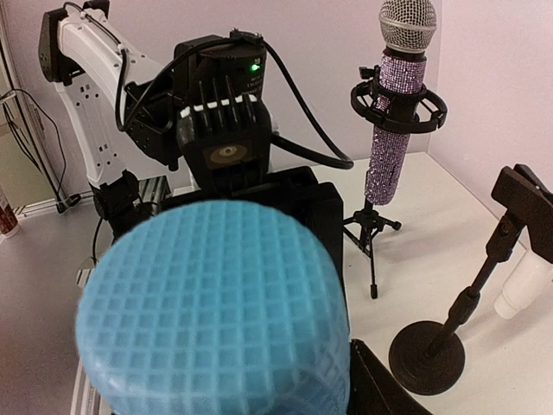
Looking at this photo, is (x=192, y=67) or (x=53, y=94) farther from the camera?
(x=53, y=94)

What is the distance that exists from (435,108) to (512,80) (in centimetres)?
40.5

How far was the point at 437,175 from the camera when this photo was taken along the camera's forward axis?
2.221ft

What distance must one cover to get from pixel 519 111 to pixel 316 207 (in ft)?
1.886

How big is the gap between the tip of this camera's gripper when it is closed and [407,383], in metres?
0.318

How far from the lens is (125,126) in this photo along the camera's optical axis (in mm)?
254

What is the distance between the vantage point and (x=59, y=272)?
1.631 ft

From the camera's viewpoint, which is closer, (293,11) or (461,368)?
(461,368)

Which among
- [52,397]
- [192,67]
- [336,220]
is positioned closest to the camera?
[336,220]

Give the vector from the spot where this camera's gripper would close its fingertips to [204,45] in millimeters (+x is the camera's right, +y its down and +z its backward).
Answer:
(-44, -163, -85)

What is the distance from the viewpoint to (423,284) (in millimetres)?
429

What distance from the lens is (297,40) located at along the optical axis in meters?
0.577

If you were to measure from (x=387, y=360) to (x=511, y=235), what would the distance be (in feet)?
0.801

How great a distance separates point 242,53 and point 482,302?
1.585ft

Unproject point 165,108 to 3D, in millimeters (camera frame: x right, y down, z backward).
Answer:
(-93, -88, -243)

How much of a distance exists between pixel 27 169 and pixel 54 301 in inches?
17.59

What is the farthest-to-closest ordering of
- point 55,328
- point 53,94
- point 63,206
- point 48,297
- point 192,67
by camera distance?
point 63,206
point 53,94
point 48,297
point 55,328
point 192,67

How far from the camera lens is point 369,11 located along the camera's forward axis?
0.552 meters

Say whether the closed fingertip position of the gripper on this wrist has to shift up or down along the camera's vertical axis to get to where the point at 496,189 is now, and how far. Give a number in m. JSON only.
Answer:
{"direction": "up", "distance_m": 0.066}

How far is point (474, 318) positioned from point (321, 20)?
0.644 metres

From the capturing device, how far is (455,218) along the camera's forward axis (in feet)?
1.776

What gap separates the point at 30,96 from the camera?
0.519m

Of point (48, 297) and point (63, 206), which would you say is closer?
point (48, 297)

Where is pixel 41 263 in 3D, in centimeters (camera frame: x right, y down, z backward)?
(-51.2, 12.4, -52.3)

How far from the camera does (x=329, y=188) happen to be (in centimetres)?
17.1

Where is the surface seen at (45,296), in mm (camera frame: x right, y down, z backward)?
(-438, 173, -446)

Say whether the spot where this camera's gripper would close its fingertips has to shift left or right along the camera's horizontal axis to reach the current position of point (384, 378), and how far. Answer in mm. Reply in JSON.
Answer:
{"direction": "right", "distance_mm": 32}
